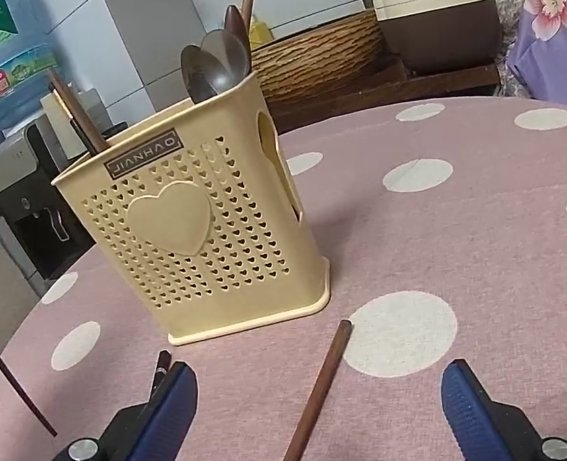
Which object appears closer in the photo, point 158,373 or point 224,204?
point 224,204

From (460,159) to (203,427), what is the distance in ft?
1.087

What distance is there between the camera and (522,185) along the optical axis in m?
0.301

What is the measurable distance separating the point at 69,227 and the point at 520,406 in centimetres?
103.7

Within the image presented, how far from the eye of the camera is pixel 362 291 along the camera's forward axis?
27.4 centimetres

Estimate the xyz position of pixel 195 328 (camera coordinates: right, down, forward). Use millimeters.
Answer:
(-67, 72, 298)

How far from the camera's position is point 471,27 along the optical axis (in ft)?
2.024

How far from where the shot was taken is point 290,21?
115.6cm

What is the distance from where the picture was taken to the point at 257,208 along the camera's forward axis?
23.9 cm

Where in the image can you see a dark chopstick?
(162, 363)

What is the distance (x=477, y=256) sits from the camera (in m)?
0.256

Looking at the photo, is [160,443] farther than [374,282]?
No

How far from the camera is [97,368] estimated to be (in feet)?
1.064

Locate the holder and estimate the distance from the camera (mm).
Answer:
(198, 227), 248 mm

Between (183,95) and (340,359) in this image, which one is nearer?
(340,359)

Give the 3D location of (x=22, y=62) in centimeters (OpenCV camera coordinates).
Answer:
(-66.2, -42.9, 82.8)

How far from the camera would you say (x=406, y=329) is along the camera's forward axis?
0.752ft

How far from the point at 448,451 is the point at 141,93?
3.452 feet

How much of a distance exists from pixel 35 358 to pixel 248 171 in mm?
352
